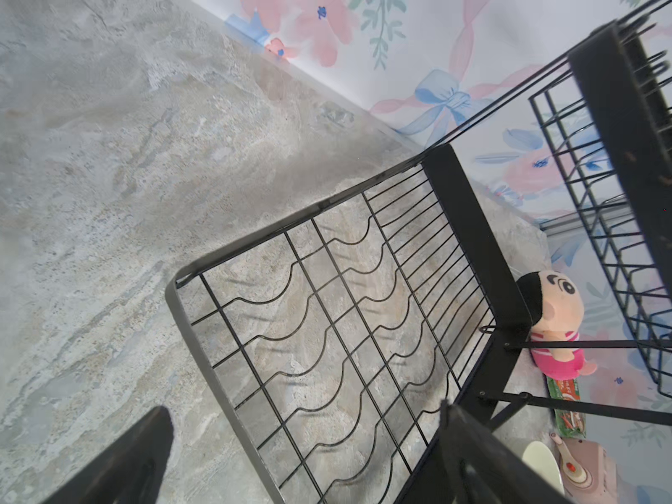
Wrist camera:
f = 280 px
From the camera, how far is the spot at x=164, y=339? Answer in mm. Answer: 213 millimetres
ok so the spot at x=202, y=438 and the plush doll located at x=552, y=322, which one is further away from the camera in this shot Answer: The plush doll located at x=552, y=322
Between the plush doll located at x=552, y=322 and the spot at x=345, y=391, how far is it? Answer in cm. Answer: 40.0 centimetres
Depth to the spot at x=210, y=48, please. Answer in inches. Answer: 11.8 inches
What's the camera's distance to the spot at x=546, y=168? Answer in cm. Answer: 60.1 centimetres
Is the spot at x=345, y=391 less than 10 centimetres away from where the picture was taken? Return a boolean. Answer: False
